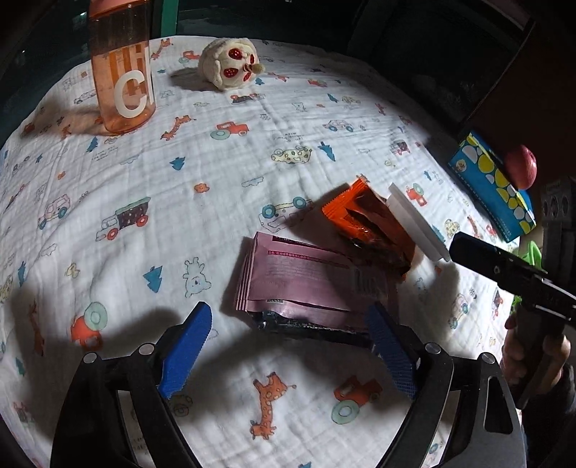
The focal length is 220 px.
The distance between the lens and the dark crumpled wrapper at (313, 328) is 0.136m.
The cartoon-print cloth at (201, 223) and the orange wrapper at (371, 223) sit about 0.136m from each other.
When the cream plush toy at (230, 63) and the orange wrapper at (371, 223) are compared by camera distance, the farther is the cream plush toy.
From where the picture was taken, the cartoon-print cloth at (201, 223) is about 0.165m away.
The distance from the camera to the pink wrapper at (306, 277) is 0.144m.
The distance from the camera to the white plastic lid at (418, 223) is 0.150m.
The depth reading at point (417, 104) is 0.480m.
